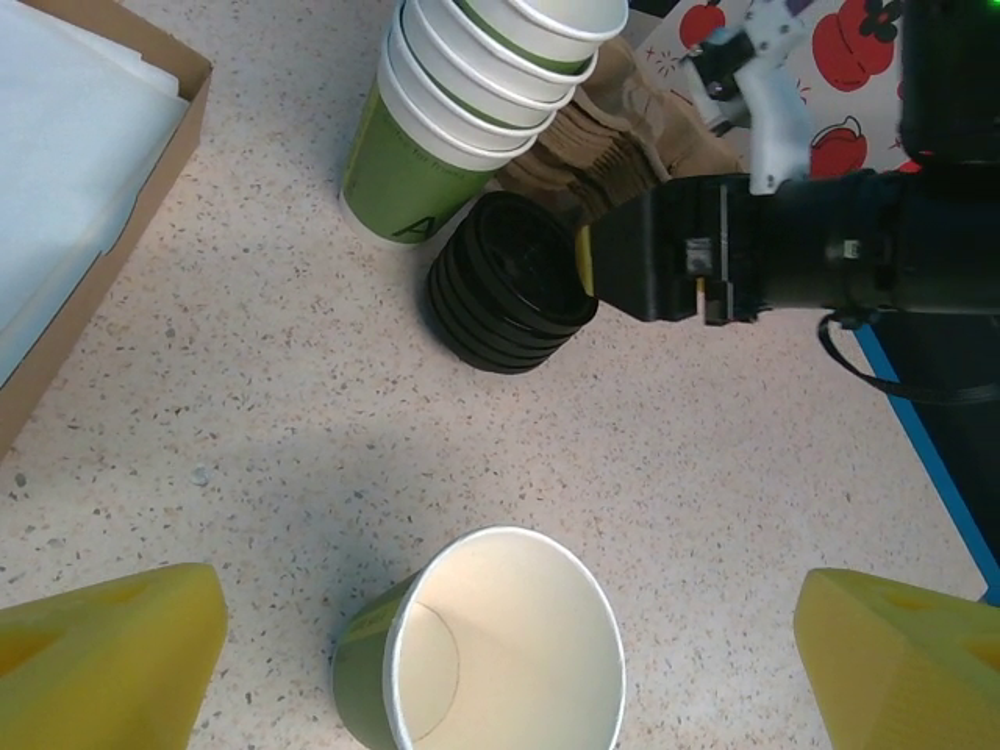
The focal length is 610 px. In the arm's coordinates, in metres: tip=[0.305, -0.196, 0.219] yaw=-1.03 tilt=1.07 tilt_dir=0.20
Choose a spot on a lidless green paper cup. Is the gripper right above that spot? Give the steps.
Lidless green paper cup: at (505, 610)
Spot straight below the gripper: (245, 661)
Error right in the image ≈ 0.089 m
Error up in the image ≈ 0.021 m
Image right, in the arm's axes = (cos(yaw), sin(yaw)) = (cos(-1.03), sin(-1.03)) = (0.515, -0.857)
Image up, in the arm's axes = (-sin(yaw), cos(yaw)) = (0.857, 0.515)
Move = error right × image right + error up × image up = 0.089 × (0.515, -0.857) + 0.021 × (0.857, 0.515) = (0.064, -0.065) m
New position = tip + move = (0.305, -0.196) + (0.064, -0.065) = (0.369, -0.261) m
Distance to move = √(0.064² + (-0.065)²) = 0.091 m
Lined up (within 0.02 m)? 0.091 ≥ 0.02, so no
